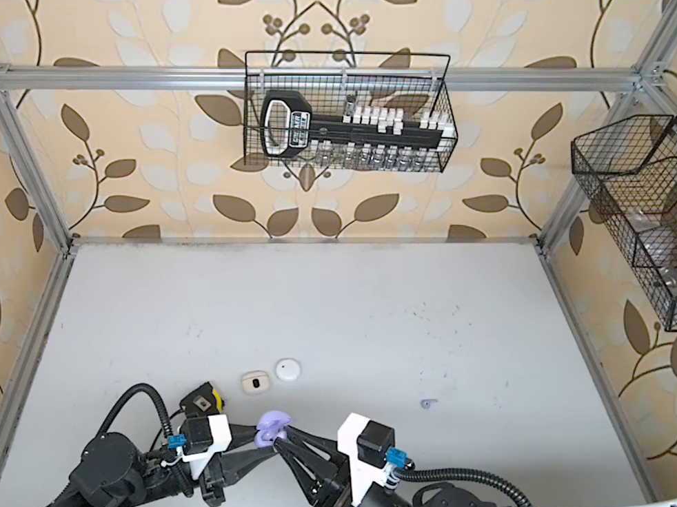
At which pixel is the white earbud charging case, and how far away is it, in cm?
(288, 369), 98.4 cm
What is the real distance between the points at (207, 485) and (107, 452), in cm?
11.7
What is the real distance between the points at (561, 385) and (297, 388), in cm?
51.1
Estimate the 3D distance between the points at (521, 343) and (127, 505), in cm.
82.6
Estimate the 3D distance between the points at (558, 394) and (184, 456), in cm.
77.3
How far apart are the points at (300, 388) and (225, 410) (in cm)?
15.0
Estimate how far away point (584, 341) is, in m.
1.10
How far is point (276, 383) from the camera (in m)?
0.99
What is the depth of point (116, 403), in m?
0.61
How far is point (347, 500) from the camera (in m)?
0.51
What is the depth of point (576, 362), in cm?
102.9
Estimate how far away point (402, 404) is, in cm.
95.7
